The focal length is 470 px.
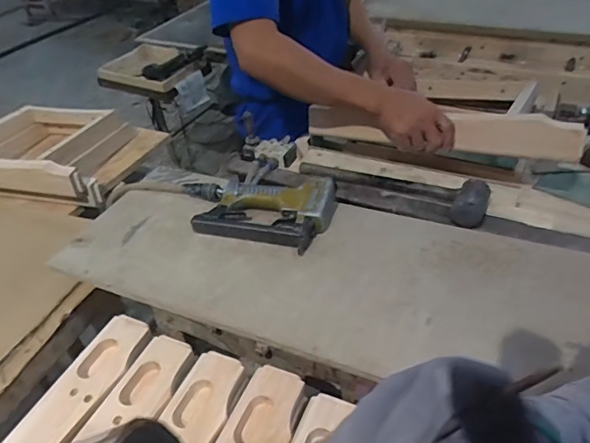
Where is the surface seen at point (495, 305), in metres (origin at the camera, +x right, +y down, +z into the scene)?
(0.247, 0.103, 0.576)

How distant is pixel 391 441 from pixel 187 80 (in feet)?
6.677

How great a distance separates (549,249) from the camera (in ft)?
2.120

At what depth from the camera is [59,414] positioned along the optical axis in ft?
1.766

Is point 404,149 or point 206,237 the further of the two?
point 404,149

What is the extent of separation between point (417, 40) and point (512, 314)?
100.9 centimetres

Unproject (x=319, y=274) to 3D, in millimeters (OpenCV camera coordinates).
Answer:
(34, 72, 636)

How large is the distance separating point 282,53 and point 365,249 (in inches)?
15.22

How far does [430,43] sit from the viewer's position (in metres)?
1.332

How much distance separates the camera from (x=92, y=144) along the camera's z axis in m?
1.210

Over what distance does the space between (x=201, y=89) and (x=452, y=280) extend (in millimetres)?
1762

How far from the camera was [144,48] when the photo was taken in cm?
240.6

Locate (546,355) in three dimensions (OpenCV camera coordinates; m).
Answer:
(0.285, 0.151, 0.531)

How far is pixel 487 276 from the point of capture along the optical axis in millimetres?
619

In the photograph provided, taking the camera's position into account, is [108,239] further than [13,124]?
No

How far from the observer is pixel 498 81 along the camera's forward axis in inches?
46.31

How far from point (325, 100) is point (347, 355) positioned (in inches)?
20.23

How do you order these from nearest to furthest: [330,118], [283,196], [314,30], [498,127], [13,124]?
[283,196] → [498,127] → [330,118] → [314,30] → [13,124]

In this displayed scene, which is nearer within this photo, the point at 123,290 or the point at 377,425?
the point at 377,425

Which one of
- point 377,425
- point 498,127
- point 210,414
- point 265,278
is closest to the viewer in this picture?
point 377,425

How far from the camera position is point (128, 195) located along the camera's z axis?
821 mm

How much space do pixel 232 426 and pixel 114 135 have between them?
0.984m

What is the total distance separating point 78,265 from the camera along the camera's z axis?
675 mm
